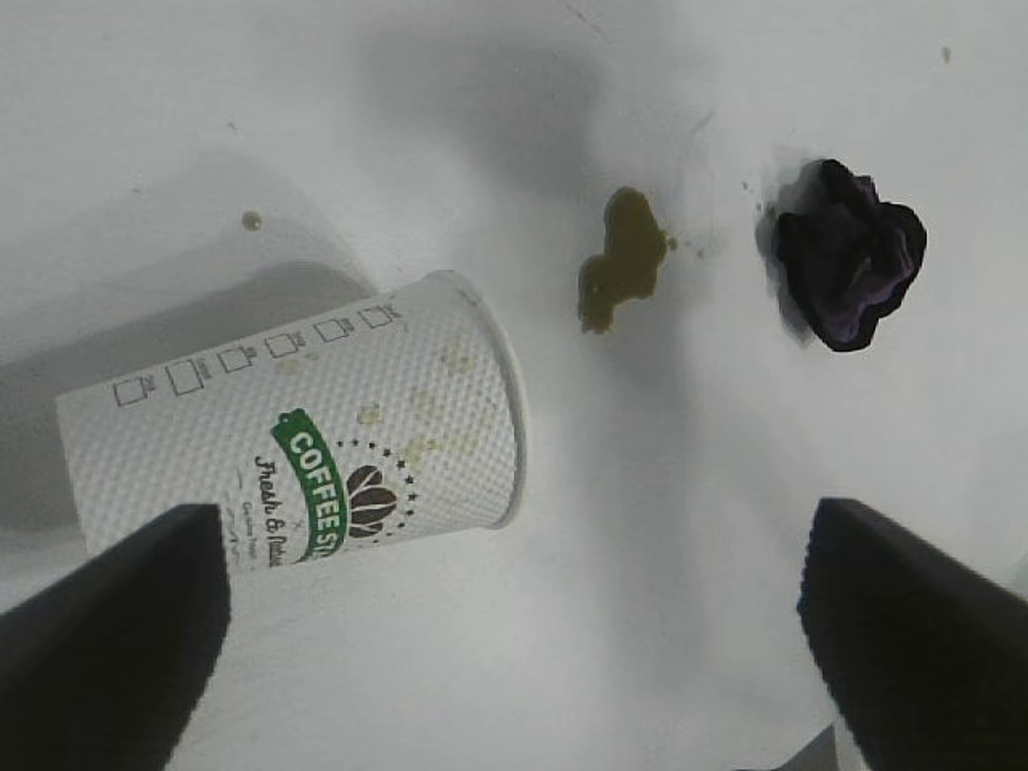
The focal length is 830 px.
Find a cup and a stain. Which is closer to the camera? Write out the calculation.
Cup: pixel (362, 424), depth ≈ 22.6 cm
Stain: pixel (615, 277), depth ≈ 38.3 cm
Depths: 22.6 < 38.3
Closer: cup
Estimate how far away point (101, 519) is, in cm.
20.3
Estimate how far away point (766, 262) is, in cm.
44.7
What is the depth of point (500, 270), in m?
0.345
